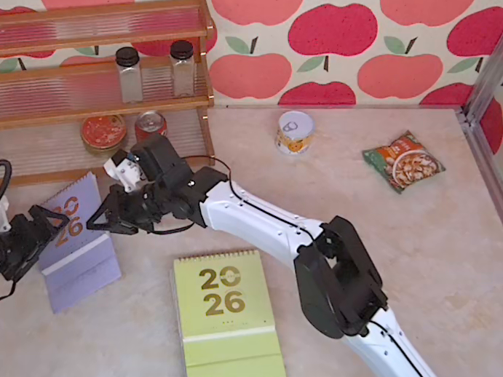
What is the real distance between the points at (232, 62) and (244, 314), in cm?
55.7
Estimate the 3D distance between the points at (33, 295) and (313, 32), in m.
0.759
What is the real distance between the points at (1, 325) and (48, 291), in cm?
9.3
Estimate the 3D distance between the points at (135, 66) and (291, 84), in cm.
41.7
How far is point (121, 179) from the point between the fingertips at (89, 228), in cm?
11.0
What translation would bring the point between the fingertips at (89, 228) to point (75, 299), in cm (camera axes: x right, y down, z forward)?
-2.1, 12.1, -1.6
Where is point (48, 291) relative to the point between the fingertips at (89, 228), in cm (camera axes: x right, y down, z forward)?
-7.3, 11.2, 0.5
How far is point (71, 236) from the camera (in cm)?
95.0
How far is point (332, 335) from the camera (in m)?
0.653
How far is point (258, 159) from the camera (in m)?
1.148
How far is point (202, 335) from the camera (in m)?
0.842
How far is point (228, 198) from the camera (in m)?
0.744
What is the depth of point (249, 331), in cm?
84.8
